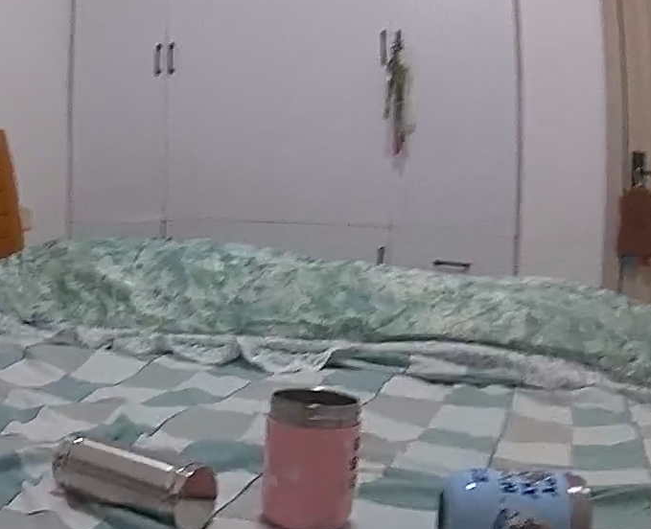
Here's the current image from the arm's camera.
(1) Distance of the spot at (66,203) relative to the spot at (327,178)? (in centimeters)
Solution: Estimated: 108.3 cm.
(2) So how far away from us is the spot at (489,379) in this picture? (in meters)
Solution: Roughly 1.159 m from the viewpoint.
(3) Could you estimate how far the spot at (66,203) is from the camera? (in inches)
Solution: That's 109.7 in.
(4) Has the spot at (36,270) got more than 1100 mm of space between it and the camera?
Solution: Yes.
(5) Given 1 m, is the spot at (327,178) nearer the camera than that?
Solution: No.
